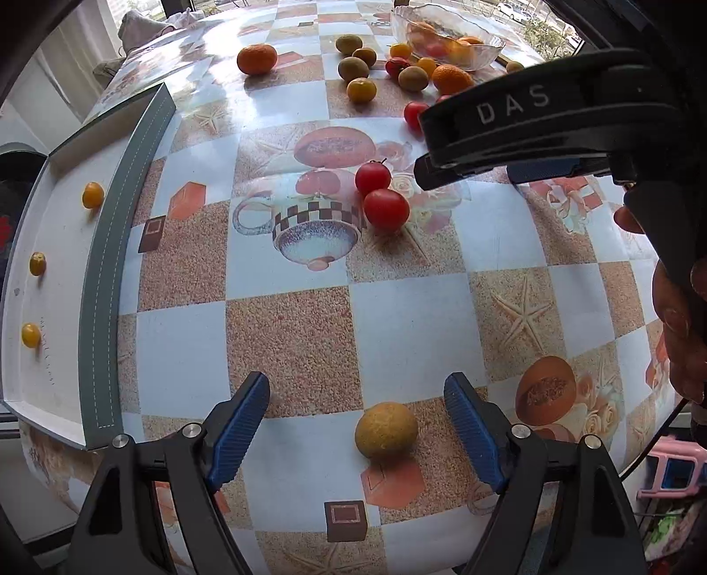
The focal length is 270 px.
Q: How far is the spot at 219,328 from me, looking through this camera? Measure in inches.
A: 5.1
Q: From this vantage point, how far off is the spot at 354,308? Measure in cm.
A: 13.6
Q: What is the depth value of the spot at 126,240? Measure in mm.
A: 136
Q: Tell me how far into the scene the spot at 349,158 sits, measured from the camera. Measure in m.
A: 0.158
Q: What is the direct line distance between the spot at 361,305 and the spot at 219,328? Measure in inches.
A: 3.0
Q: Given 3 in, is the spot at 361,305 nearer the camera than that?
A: Nope
